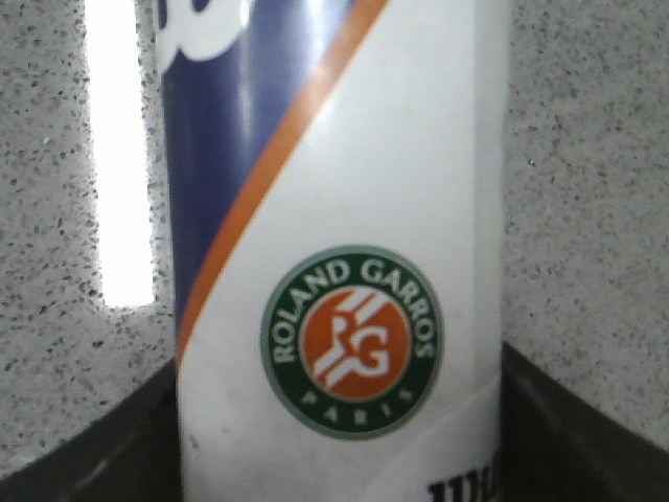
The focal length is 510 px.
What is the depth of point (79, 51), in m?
0.173
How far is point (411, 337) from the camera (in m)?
0.083
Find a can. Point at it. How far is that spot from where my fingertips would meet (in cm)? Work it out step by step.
Where the fingertips would meet: pixel (344, 380), depth ≈ 11.7 cm
Can: pixel (332, 126), depth ≈ 7.8 cm
Forward = object depth - fingertip depth = 7.8 - 11.7 = -3.9 cm
Right of the fingertips ≈ -0.3 cm
Down from the fingertips ≈ -4.9 cm
Straight-line distance = √(forward² + right² + down²) = √((-3.9)² + (-0.3)² + (-4.9)²) = 6.3 cm
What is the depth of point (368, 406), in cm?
8.2
